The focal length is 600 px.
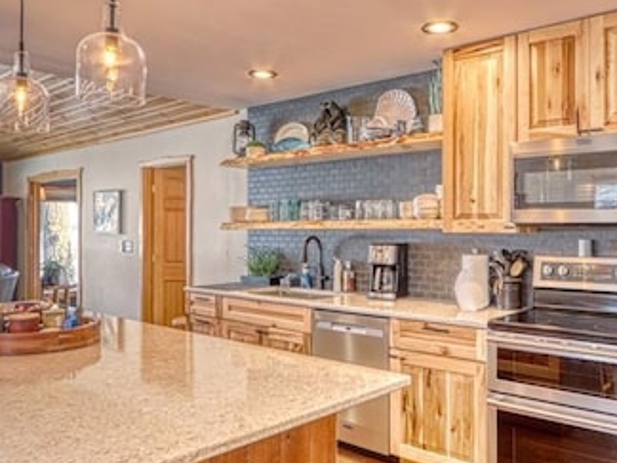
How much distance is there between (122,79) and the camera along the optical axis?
85.2 inches

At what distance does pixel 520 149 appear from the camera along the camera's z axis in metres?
2.93

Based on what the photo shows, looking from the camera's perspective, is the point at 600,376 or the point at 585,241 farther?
the point at 585,241

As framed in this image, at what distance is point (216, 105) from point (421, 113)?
6.34ft

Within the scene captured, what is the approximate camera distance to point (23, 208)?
9446 mm

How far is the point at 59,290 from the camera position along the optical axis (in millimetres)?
2607

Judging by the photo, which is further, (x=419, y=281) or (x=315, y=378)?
(x=419, y=281)

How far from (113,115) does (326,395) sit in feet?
17.7

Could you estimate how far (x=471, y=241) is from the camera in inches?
139

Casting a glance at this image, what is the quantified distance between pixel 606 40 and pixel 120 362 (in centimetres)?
246

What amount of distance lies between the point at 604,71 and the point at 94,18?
243 centimetres

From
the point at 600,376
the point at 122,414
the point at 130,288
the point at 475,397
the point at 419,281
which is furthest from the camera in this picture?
the point at 130,288

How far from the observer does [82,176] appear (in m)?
7.90

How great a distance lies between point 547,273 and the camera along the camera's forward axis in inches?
121

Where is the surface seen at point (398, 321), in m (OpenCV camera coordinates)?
(0.50, 0.49, 3.21)

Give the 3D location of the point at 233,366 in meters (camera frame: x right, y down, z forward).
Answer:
(-0.22, 0.42, 1.88)

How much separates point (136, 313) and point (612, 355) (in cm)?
541

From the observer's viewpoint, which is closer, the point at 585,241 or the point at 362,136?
the point at 585,241

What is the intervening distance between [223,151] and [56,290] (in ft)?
10.1

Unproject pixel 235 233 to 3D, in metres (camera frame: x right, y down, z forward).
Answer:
(-0.63, 0.02, 5.37)

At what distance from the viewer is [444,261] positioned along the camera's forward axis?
3.69 metres

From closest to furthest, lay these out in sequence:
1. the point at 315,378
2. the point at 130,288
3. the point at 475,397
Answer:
the point at 315,378, the point at 475,397, the point at 130,288

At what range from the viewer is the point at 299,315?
148 inches
